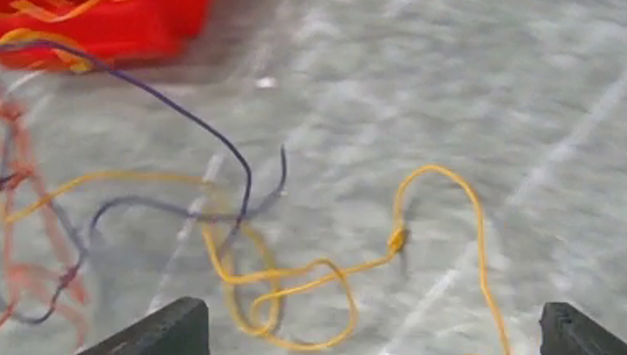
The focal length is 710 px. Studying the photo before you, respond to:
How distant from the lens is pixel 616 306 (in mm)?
251

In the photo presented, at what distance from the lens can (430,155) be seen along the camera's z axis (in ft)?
1.011

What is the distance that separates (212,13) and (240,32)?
24 millimetres

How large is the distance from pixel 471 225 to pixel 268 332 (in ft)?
0.332

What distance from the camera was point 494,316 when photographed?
27.1cm

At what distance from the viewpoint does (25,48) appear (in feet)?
1.293

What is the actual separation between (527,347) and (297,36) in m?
0.191

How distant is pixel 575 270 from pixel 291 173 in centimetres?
13.8

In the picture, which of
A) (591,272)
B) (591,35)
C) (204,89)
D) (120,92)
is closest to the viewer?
(591,272)

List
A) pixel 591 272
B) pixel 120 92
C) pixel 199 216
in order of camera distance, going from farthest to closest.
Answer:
1. pixel 120 92
2. pixel 199 216
3. pixel 591 272

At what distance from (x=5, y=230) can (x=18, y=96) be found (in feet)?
0.275

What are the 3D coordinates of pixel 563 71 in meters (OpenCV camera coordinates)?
(0.106, -0.045, 0.293)

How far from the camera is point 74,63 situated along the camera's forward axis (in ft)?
1.284

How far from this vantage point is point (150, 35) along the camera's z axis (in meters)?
0.361

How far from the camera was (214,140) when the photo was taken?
36.6cm

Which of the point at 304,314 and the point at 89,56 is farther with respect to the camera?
the point at 89,56

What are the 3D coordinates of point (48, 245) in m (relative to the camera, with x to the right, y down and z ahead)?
(-0.138, 0.037, 0.393)

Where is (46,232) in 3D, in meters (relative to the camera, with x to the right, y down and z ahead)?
(-0.141, 0.030, 0.398)

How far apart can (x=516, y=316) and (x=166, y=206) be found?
0.604 feet

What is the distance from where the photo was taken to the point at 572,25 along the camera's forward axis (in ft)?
0.979

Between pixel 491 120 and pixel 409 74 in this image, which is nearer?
pixel 491 120

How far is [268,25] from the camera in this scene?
1.233 ft
